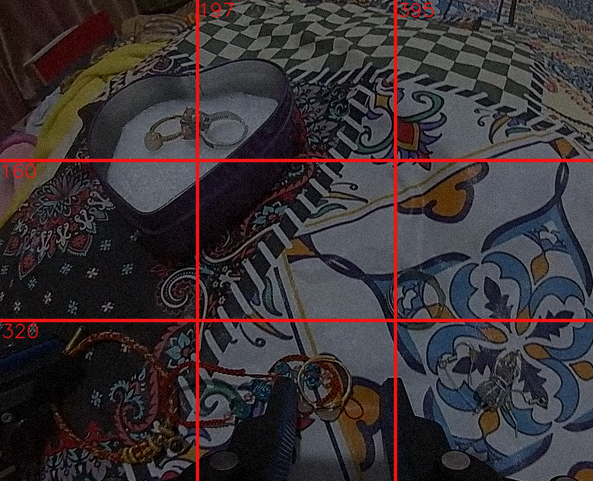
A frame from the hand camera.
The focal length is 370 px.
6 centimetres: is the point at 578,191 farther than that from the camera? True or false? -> True.
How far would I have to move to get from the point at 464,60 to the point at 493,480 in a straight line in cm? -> approx 19.8 centimetres
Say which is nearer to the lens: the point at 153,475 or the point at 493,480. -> The point at 493,480 is nearer the lens.
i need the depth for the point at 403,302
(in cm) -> About 12.8 centimetres from the camera.
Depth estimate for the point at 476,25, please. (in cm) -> 34.9 centimetres.
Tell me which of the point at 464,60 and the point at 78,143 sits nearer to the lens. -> Looks like the point at 464,60.
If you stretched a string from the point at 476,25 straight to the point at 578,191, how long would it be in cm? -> That's roughly 34.1 centimetres.
